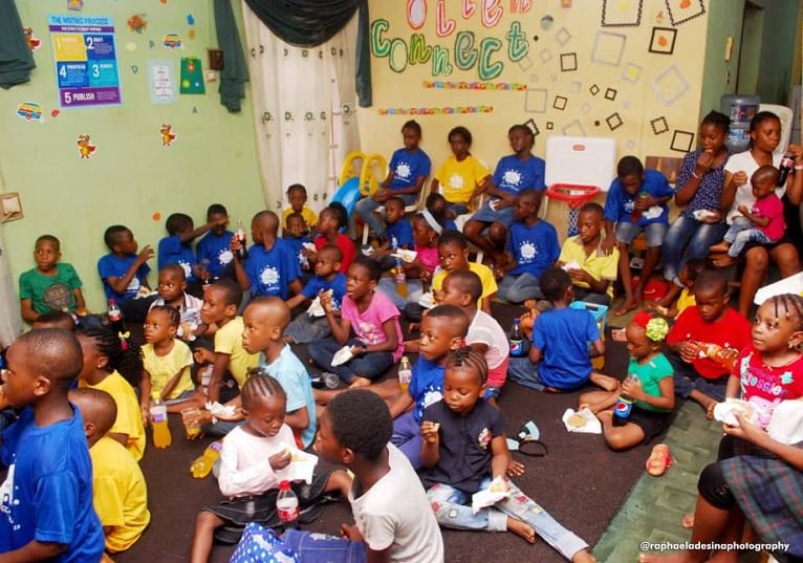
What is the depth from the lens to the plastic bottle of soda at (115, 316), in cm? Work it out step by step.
Edges: (111, 299), (119, 333)
Physical span parallel to the image plane ≈ 25.7 cm
Apparent span = √((119 - 111)² + (333 - 299)²) = 35 px
Focal length ≈ 690 px
Distance from the camera = focal length × physical span / apparent span = 690 × 25.7 / 35 = 506.7 cm
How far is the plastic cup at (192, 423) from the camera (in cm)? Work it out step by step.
Edges: (190, 407), (191, 439)
Physical span parallel to the image plane ≈ 18.5 cm
Apparent span = √((191 - 190)² + (439 - 407)²) = 32 px
Distance from the camera = focal length × physical span / apparent span = 690 × 18.5 / 32 = 398.9 cm
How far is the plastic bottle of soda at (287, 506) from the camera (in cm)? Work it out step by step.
Edges: (284, 480), (290, 527)
Physical span parallel to the image plane ≈ 20.3 cm
Apparent span = √((290 - 284)² + (527 - 480)²) = 47 px
Distance from the camera = focal length × physical span / apparent span = 690 × 20.3 / 47 = 298.0 cm
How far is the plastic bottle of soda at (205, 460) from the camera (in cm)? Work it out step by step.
Edges: (221, 444), (191, 475)
Physical span parallel to the image plane ≈ 23.9 cm
Apparent span = √((221 - 191)² + (475 - 444)²) = 43 px
Distance from the camera = focal length × physical span / apparent span = 690 × 23.9 / 43 = 383.5 cm
